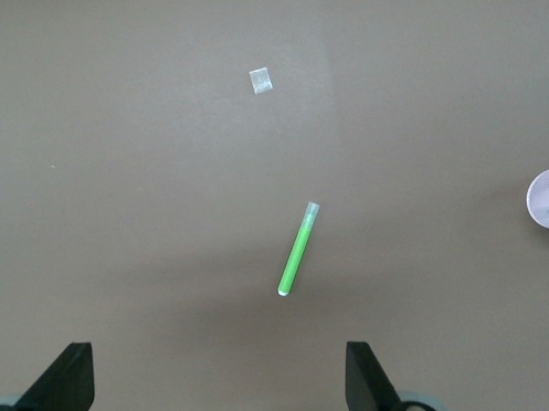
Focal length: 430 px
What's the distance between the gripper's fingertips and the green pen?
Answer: The gap is 41.7 centimetres.
